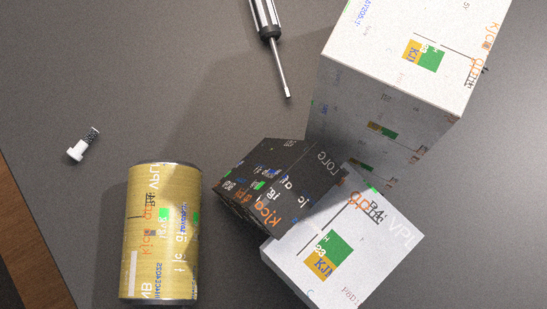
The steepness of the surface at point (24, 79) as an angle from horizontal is 0°.
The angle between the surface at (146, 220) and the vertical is 76°.
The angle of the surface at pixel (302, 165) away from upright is 65°.
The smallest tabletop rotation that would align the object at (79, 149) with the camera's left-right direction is 54°.
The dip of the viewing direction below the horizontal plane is 75°.
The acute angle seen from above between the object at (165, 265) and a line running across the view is 89°.
